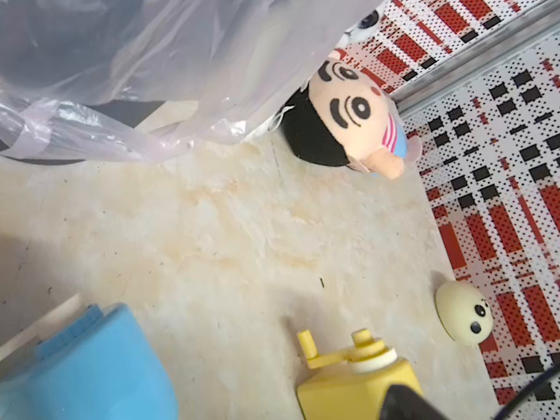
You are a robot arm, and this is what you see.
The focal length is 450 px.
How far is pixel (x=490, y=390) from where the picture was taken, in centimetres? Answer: 67.2 centimetres
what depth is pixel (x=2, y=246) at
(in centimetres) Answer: 24.2 centimetres
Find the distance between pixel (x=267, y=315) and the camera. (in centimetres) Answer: 40.3 centimetres
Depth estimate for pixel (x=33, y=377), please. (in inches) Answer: 7.1 inches
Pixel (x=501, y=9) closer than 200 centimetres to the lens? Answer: yes
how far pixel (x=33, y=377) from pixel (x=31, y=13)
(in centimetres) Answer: 14.6 centimetres
